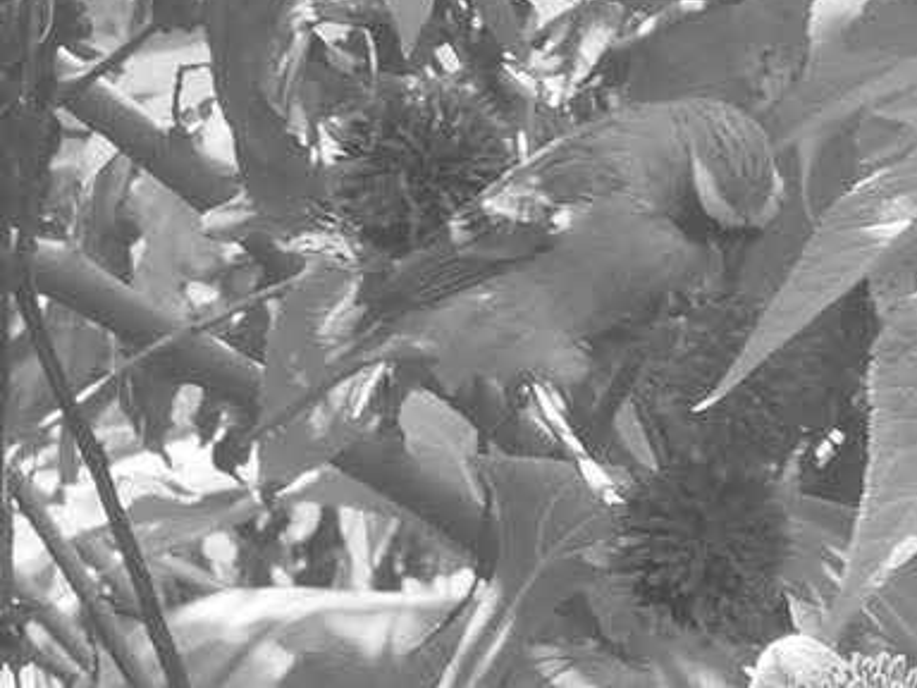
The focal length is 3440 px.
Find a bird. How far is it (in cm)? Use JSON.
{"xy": [574, 247], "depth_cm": 81.9}
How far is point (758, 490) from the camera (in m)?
0.72
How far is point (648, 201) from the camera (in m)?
0.86
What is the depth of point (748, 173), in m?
0.79
